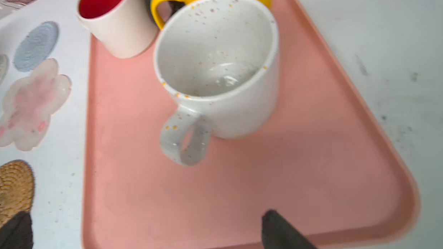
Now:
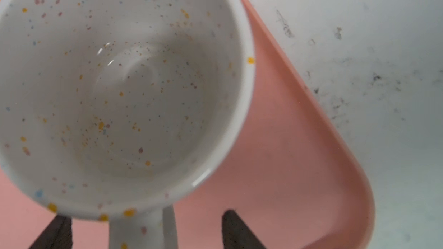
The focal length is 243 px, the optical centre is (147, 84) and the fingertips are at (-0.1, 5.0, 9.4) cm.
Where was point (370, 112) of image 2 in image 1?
[439, 142]
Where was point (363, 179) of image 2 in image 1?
[413, 187]
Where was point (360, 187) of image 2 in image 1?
[409, 192]
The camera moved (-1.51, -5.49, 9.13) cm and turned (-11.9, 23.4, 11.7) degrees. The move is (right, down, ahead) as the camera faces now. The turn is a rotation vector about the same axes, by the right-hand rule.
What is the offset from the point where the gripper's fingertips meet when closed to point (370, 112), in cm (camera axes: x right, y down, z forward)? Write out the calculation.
In image 1: (439, 142)
Lens distortion: small
Corrected for the turn = (439, 142) rotated by (11.9, -23.4, -11.7) degrees = (269, 47)
Parallax in x = 269 - 370 = -101 px
Pixels from centre = 269 - 147 = 122 px
Depth = (focal length * move right - pixels from centre * move ahead) / parallax = (243 * (-1.51) - 122 * 9.13) / (-101) = (-366.93 - 1113.86) / (-101) = -1480.79 / (-101) = 14.7 cm
Right of the camera = (x - centre x) * depth / focal length = (370 - 147) * 14.7 / 243 = 13.5 cm
Down from the camera = (y - centre y) * depth / focal length = (112 - 84) * 14.7 / 243 = 1.7 cm
Offset = (right, down, depth) - fingertips = (13.5, 1.7, 14.7) - (-0.1, 5.0, 9.4) = (13.6, -3.3, 5.3) cm
Is that point where the fingertips would close? no
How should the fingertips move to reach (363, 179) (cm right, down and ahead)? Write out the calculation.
In image 1: (413, 187)
Lens distortion: small
Corrected for the turn = (413, 187) rotated by (11.9, -23.4, -11.7) degrees = (257, 82)
Parallax in x = 257 - 363 = -106 px
Pixels from centre = 257 - 147 = 110 px
Depth = (focal length * move right - pixels from centre * move ahead) / parallax = (243 * (-1.51) - 110 * 9.13) / (-106) = (-366.93 - 1004.3) / (-106) = -1371.23 / (-106) = 12.9 cm
Right of the camera: about 11.5 cm
Down from the camera: about 4.8 cm
Offset = (right, down, depth) - fingertips = (11.5, 4.8, 12.9) - (-0.1, 5.0, 9.4) = (11.6, -0.2, 3.5) cm
Is that point where the fingertips would close? no
